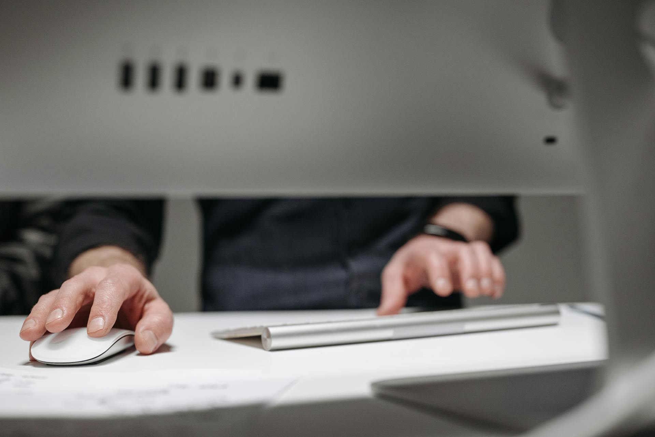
Estimate how far from the lens the monitor stand is. Give it in cm. No need to be exact.
Around 41cm.
Which of the white computer mouse and pixel (518, 320) is the camera farther from?
pixel (518, 320)
Please estimate how far the white computer mouse at (80, 346) lies from the monitor stand at (498, 394). Give it in cm. No need to be exact.
Approximately 34cm.
How far does pixel (518, 320) sit from pixel (544, 184) in cm? No need to be exact.
The distance is about 16cm.
At what distance from the camera does pixel (613, 274) appear in cm? No need to be exact.
39cm from the camera.
how far is pixel (613, 274) from pixel (138, 348) in real life
Give it in cm. No need to be exact.
I'd say 40cm.
In this image, is pixel (138, 348) over 40cm away from the camera? Return a boolean.
True
Let me know the depth of pixel (544, 184). Give it in cm. No need to be exact.
It's about 53cm away.
